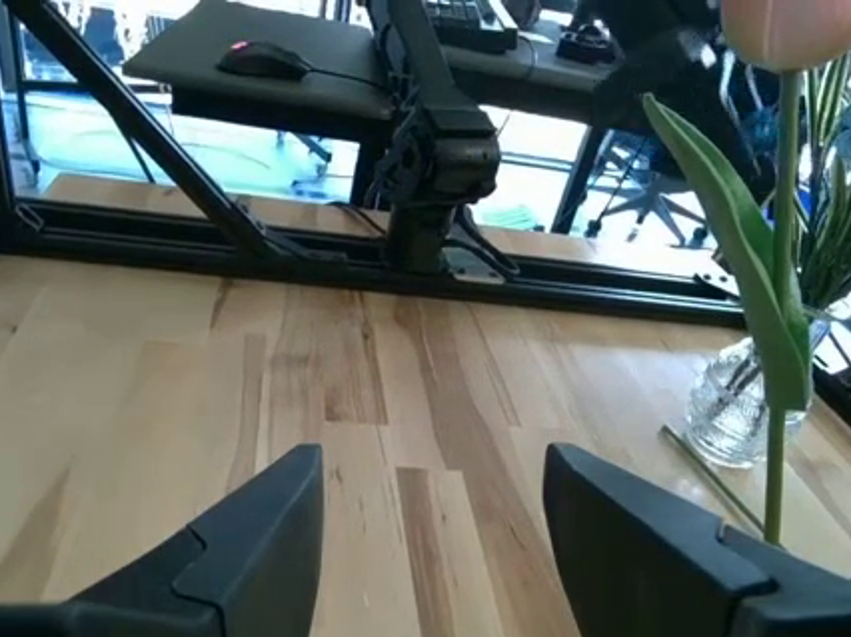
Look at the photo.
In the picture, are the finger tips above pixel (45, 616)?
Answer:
Yes.
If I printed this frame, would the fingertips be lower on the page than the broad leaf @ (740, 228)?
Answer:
Yes.
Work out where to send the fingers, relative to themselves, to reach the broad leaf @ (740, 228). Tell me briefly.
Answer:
8.5cm to the right, 2.8cm up and 8.0cm forward.
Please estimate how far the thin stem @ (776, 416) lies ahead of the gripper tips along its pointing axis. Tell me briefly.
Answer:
About 8.0cm.
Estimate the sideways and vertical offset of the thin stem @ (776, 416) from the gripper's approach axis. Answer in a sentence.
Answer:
You'd move 10.7cm to the right and 2.7cm down.
